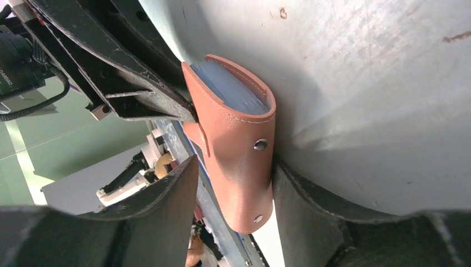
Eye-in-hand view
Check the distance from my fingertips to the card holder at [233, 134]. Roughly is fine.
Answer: approx. 4 cm
